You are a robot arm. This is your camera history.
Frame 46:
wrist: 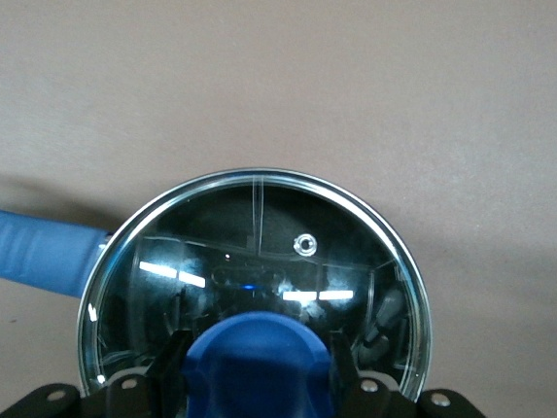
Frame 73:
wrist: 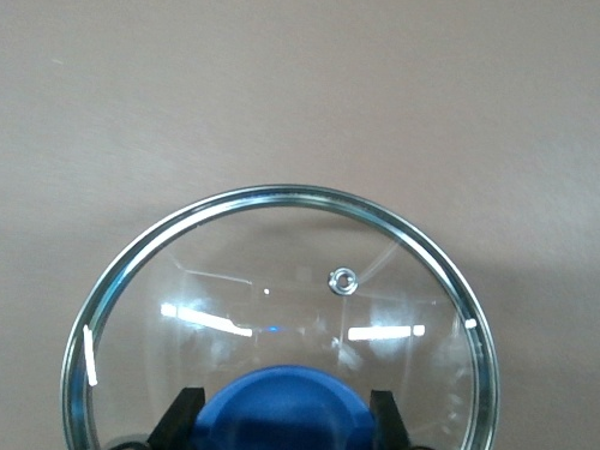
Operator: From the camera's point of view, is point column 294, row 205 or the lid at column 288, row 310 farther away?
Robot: Probably the lid at column 288, row 310.
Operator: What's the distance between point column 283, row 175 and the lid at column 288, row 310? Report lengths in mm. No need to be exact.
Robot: 75 millimeters
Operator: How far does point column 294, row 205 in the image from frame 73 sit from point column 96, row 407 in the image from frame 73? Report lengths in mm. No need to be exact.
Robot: approx 153 millimeters
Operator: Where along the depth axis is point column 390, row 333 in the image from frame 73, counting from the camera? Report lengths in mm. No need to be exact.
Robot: 239 millimeters, roughly.
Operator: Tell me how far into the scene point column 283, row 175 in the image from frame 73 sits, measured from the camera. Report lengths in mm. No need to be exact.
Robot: It's about 264 millimeters away.
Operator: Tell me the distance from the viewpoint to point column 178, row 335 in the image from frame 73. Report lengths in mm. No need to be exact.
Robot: It's about 243 millimeters away.
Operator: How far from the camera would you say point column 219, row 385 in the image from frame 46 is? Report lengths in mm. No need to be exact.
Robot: Roughly 138 millimeters.
